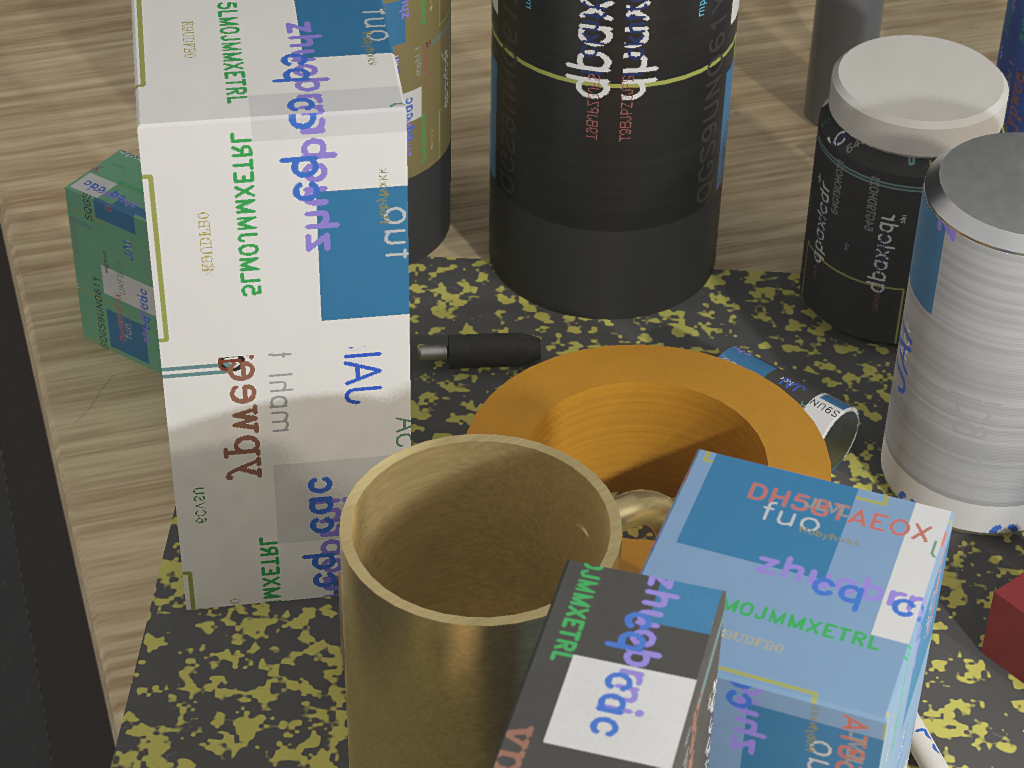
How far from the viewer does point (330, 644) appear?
0.715 meters

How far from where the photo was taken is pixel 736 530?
1.826 feet

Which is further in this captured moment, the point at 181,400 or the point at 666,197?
the point at 666,197

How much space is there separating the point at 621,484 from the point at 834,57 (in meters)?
0.249

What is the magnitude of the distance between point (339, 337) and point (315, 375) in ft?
0.051

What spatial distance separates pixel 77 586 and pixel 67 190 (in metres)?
0.645

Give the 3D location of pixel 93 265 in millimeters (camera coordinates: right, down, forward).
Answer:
(-148, -42, 806)

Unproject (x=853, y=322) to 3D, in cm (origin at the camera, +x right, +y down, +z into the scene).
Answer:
(12.5, -2.2, 83.0)

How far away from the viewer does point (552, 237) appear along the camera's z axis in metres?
0.831

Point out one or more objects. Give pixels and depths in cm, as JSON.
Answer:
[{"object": "box", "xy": [274, 277], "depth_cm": 64.8}, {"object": "plug", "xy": [485, 350], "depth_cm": 81.6}]

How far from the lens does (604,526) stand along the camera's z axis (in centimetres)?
60.4

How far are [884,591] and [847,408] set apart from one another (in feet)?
0.769

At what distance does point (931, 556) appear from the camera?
0.550 meters

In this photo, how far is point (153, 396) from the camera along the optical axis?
0.809 metres

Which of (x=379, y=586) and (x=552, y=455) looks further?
(x=552, y=455)

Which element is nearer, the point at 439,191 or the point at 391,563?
the point at 391,563

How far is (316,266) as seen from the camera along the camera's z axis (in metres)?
0.648

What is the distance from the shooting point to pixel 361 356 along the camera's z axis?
2.202ft
